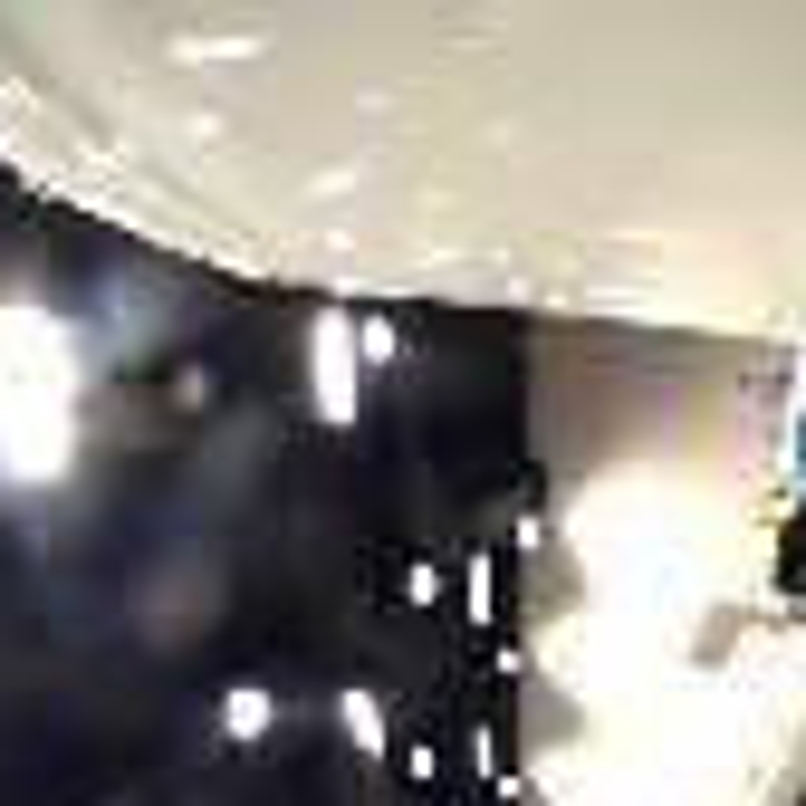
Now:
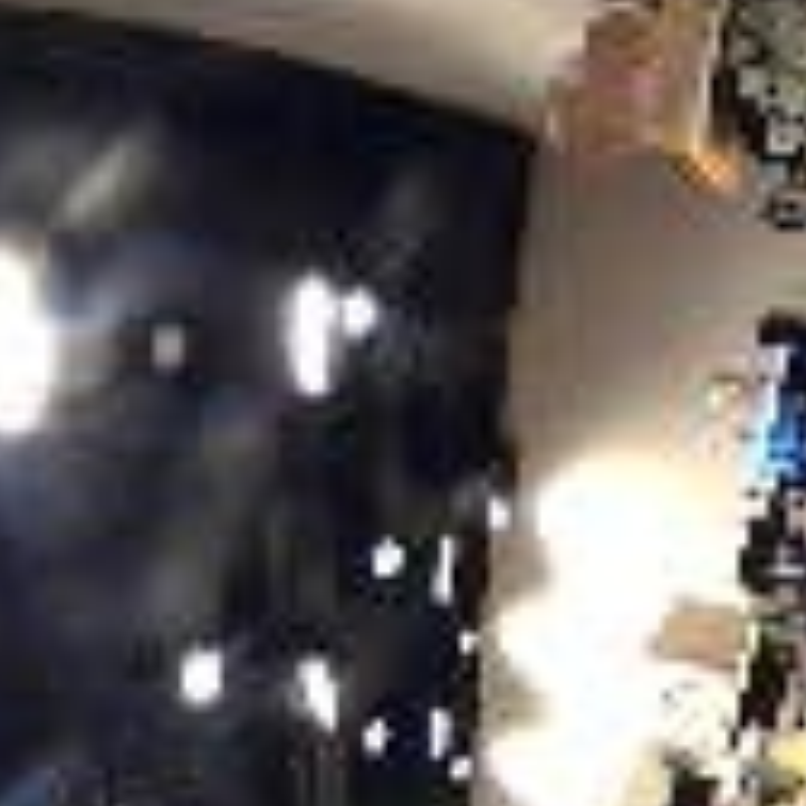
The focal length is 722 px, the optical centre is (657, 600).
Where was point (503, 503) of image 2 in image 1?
[533, 523]
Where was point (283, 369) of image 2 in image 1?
[307, 398]
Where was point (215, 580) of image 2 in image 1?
[254, 609]
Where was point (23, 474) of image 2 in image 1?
[57, 522]
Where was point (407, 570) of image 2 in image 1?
[443, 595]
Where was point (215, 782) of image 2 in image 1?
out of view
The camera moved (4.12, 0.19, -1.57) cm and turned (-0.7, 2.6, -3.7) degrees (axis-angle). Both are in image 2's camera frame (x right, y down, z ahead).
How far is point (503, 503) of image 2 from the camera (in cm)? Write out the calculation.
Same point in image 1: (533, 523)
Lens distortion: small
Corrected for the turn = (533, 523) rotated by (0.7, -2.6, 3.7) degrees = (504, 504)
Shift in x = 504 − 503 = 1 px, too small to triangulate
Depth by eye ≈ 655.0 cm
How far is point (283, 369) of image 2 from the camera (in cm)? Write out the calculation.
Same point in image 1: (307, 398)
Lens distortion: too large to triangulate
Depth by eye ≈ 384.8 cm
